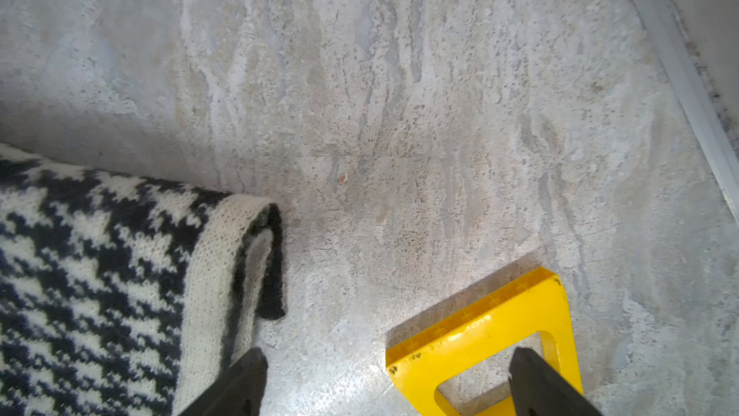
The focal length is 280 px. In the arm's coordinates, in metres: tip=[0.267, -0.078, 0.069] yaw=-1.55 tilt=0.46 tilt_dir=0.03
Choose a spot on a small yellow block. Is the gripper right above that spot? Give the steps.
Small yellow block: pixel (526, 307)
Going straight down, the gripper lands at: (391, 294)
Gap right in the image ≈ 0.068 m
Gap up in the image ≈ -0.001 m
Image right, in the arm's axes = (cos(yaw), sin(yaw)) = (cos(-1.55), sin(-1.55)) = (0.021, -1.000)
Image up, in the arm's axes = (-sin(yaw), cos(yaw)) = (1.000, 0.021)
Move = gap right × image right + gap up × image up = 0.068 × (0.021, -1.000) + (-0.001) × (1.000, 0.021) = (0.000, -0.068) m
New position = tip + move = (0.267, -0.078) + (0.000, -0.068) = (0.267, -0.146) m
Distance to move = √(0.000² + (-0.068)²) = 0.068 m
Lined up (within 0.02 m)? 0.068 ≥ 0.02, so no
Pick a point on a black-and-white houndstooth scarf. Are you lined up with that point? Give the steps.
Black-and-white houndstooth scarf: pixel (134, 284)
Going straight down, the gripper lands at: (391, 294)
Gap right in the image ≈ -0.109 m
Gap up in the image ≈ 0.014 m
Image right, in the arm's axes = (cos(yaw), sin(yaw)) = (cos(-1.55), sin(-1.55)) = (0.021, -1.000)
Image up, in the arm's axes = (-sin(yaw), cos(yaw)) = (1.000, 0.021)
Move = gap right × image right + gap up × image up = -0.109 × (0.021, -1.000) + 0.014 × (1.000, 0.021) = (0.012, 0.109) m
New position = tip + move = (0.267, -0.078) + (0.012, 0.109) = (0.279, 0.031) m
Distance to move = √(0.012² + 0.109²) = 0.110 m
Lined up (within 0.02 m)? 0.110 ≥ 0.02, so no
